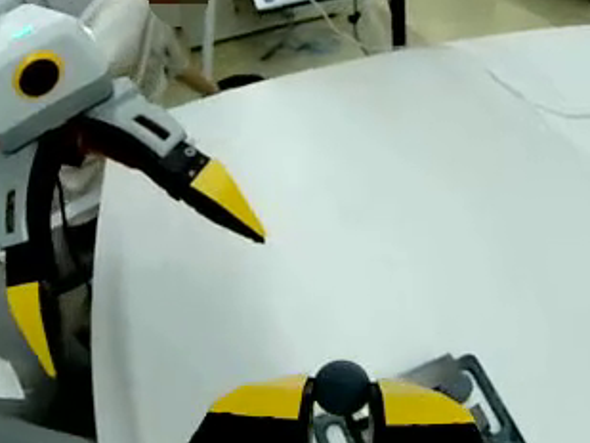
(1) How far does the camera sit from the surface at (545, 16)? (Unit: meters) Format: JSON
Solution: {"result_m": 2.483}
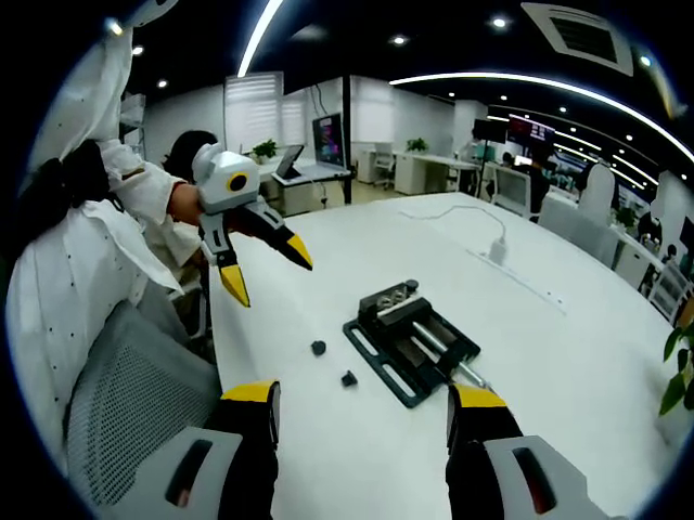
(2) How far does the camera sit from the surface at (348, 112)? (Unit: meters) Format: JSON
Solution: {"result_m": 0.806}
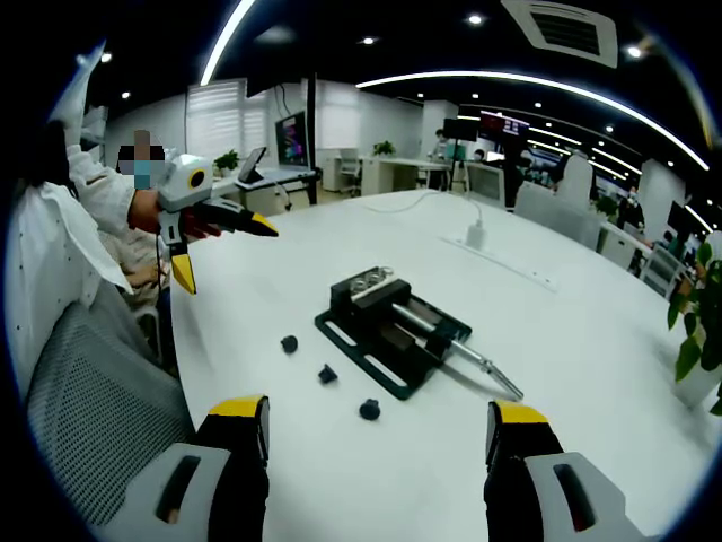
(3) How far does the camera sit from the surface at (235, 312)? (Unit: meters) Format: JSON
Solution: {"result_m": 0.298}
